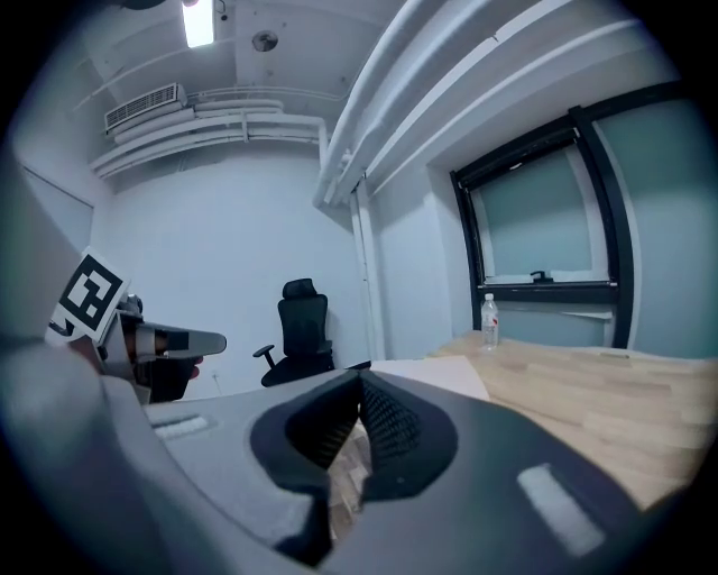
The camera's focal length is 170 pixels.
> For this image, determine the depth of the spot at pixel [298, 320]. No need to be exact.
1.6 m.
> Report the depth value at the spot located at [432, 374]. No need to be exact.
0.4 m.
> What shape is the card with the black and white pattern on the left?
Roughly square
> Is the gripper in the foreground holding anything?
No, there is nothing visible between its fingers.
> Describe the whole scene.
A wide-angle view shows a white room with pipes running along the walls and ceiling, and an empty black office chair near the back wall. On the right, a clear plastic bottle stands on a light wooden table below dark-framed windows. A grey gripper fills the foreground, and another device with a black and white marker is on the left.
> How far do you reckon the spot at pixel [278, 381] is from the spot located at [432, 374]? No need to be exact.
1.2 m.
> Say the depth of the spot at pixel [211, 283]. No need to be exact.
1.4 m.
